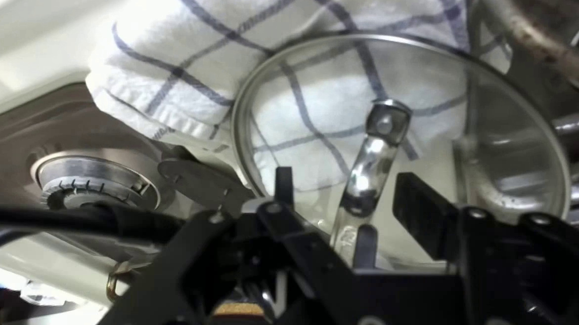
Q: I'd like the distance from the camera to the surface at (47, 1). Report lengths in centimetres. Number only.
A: 16.6
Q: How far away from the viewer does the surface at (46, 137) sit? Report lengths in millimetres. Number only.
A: 246
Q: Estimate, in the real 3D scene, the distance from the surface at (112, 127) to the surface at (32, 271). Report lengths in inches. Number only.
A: 10.8
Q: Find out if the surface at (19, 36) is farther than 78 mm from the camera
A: yes
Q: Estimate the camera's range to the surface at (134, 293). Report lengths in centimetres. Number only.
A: 8.5
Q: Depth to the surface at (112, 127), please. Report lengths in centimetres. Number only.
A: 24.2
